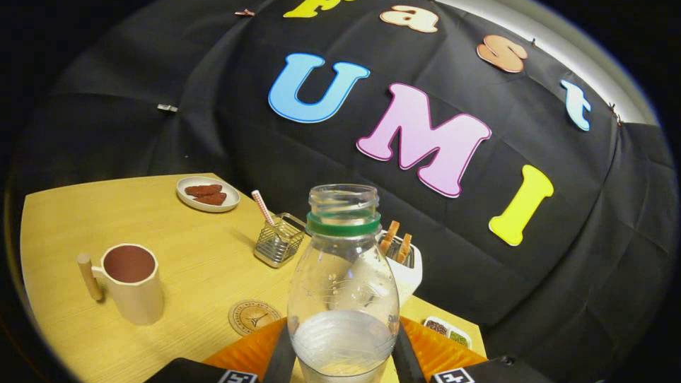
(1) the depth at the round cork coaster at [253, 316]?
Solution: 300 mm
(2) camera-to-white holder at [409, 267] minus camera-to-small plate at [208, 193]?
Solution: -255 mm
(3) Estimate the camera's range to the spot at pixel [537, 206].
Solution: 572 mm
